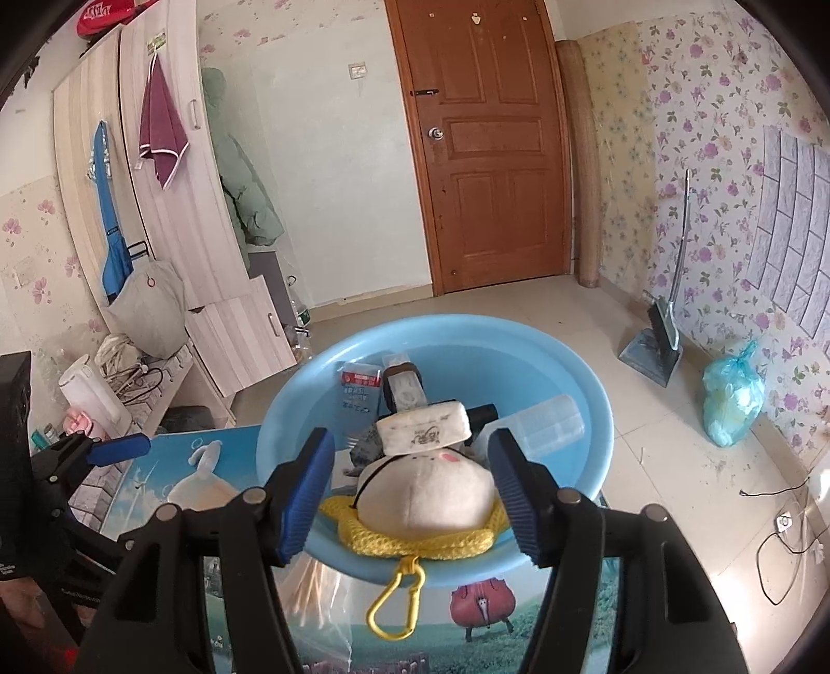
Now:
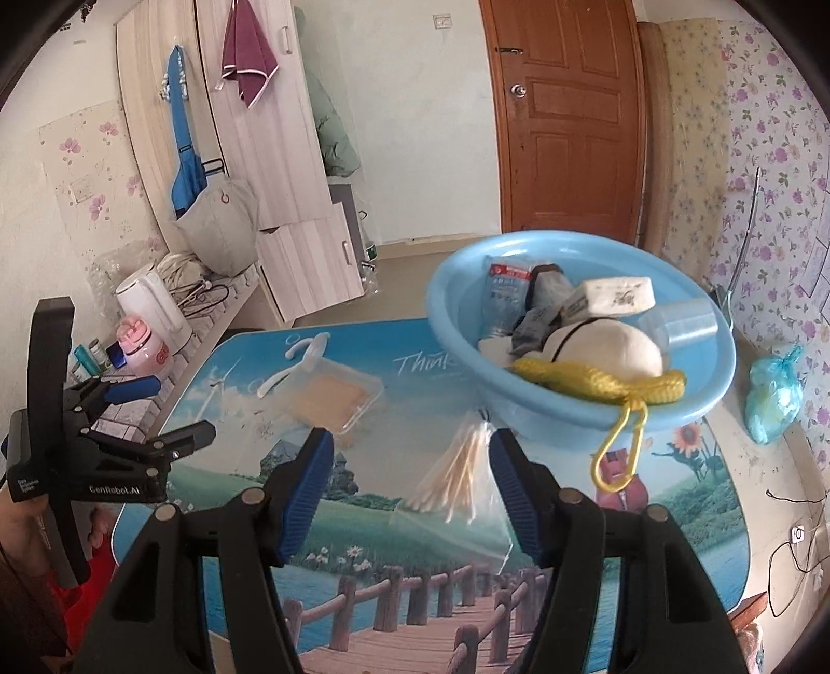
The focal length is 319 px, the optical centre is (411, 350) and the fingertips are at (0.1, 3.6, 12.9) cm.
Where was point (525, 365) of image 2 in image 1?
[330, 508]
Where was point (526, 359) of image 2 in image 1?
[333, 500]
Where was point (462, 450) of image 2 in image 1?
[310, 565]
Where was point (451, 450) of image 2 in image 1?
[298, 568]
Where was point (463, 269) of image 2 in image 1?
[310, 384]
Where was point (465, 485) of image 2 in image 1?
[313, 595]
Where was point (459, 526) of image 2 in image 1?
[311, 630]
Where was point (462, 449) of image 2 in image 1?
[309, 565]
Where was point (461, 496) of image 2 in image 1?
[310, 605]
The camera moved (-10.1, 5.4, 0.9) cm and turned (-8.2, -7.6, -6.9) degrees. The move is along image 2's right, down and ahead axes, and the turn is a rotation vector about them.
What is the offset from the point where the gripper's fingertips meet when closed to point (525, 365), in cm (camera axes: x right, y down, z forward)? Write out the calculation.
In image 1: (330, 508)
Lens distortion: too large to triangulate
Estimated depth ≈ 17.3 cm
Right of the camera ≈ 6.5 cm
Down from the camera ≈ 0.9 cm
Offset = (right, down, depth) − fingertips = (6.5, 0.9, 17.3) − (0.1, 3.6, 12.9) = (6.4, -2.7, 4.4) cm
Is that point where the fingertips would close? no
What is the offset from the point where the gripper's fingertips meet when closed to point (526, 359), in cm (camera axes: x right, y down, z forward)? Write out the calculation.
In image 1: (333, 500)
Lens distortion: too large to triangulate
Estimated depth ≈ 17.5 cm
Right of the camera ≈ 6.6 cm
Down from the camera ≈ 0.5 cm
Offset = (right, down, depth) − fingertips = (6.6, 0.5, 17.5) − (0.1, 3.6, 12.9) = (6.5, -3.1, 4.6) cm
Is that point where the fingertips would close? no
